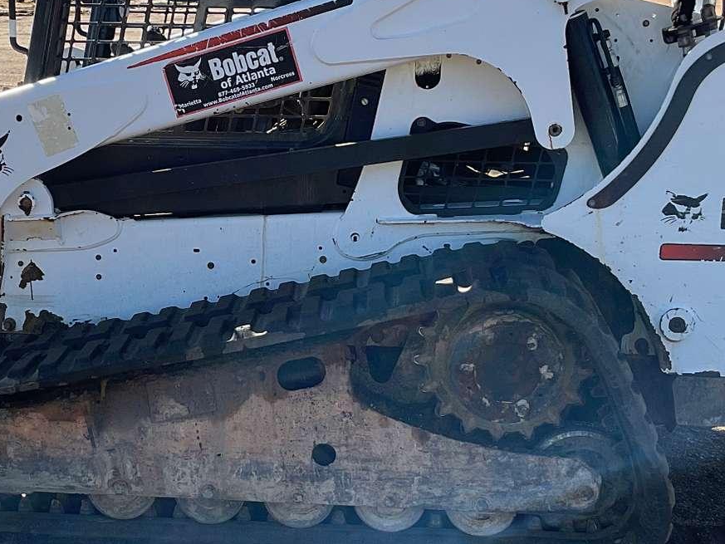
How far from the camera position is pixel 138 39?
14.6 feet

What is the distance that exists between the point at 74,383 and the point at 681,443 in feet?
8.65

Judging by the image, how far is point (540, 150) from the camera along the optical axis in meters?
4.47

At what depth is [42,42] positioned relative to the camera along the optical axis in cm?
445

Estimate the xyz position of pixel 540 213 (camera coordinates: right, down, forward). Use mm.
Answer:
(598, -201, 4355)

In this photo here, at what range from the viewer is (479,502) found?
4099mm

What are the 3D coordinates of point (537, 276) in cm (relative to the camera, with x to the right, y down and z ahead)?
(54, 1, 399)

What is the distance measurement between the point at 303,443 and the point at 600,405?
951 millimetres

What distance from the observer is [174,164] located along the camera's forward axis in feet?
14.1

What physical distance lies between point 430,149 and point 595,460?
114 centimetres

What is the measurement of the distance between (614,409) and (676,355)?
1.32 ft

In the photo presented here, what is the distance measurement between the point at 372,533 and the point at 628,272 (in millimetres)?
1206

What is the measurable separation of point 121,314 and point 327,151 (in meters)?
0.92

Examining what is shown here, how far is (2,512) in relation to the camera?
13.8ft

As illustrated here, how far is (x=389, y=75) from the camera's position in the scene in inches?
168

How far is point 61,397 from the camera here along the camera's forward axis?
404cm

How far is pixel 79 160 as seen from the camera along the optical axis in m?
4.28

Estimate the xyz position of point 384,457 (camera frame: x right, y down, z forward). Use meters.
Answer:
(0.07, 0.59, 4.09)
